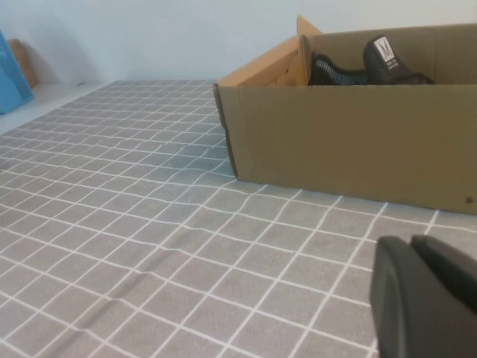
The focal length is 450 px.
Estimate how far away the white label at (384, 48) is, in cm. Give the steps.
Actual size ≈ 2.8 cm
Edge pixels: (379, 38), (390, 60)
Apparent size = √((390 − 379)² + (60 − 38)²) = 25 px
Distance from the camera = focal length × actual size / apparent size = 450 × 2.8 / 25 = 50.4 cm
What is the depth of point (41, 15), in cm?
127.8
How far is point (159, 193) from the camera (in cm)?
58.4
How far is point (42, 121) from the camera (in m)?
1.00
